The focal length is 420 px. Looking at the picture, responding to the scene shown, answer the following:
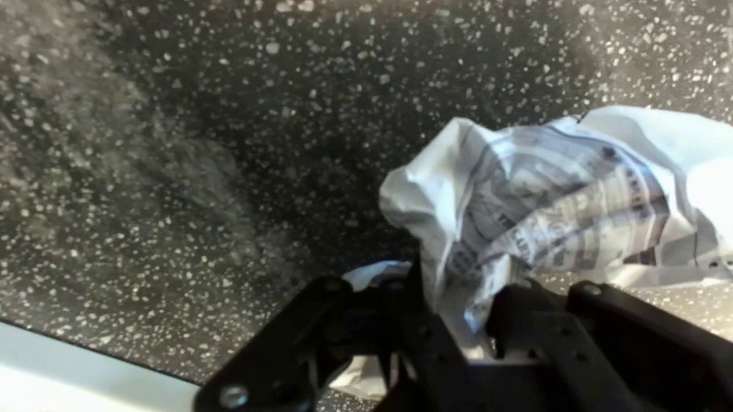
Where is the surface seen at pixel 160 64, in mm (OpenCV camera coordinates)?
(-66, -46, 133)

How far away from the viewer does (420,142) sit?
0.152m

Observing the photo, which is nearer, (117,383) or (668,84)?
(668,84)

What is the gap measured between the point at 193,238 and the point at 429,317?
0.327 feet

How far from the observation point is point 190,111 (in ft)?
0.458

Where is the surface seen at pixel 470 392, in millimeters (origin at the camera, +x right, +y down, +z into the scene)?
(18, 33, 76)

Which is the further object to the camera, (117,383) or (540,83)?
(117,383)

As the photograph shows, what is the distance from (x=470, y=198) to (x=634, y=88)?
0.081 m

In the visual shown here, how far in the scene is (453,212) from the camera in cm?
12.1

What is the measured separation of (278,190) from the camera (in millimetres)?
154

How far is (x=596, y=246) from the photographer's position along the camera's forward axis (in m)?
0.118

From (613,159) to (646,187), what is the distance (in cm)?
1.1

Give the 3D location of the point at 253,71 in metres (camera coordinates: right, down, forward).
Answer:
(-0.037, -0.045, 0.136)

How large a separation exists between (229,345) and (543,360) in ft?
0.442

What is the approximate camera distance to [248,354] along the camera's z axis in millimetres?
95

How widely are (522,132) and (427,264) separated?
4.8 centimetres

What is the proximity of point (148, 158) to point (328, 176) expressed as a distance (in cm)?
6.2

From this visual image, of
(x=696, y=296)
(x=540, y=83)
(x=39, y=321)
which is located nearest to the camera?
(x=540, y=83)

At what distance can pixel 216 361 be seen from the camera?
0.185 m

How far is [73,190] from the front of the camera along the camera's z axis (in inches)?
5.79

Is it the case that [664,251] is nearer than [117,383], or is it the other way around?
[664,251]

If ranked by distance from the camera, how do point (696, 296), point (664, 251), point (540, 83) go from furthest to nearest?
point (696, 296), point (540, 83), point (664, 251)

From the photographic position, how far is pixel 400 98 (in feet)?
0.474
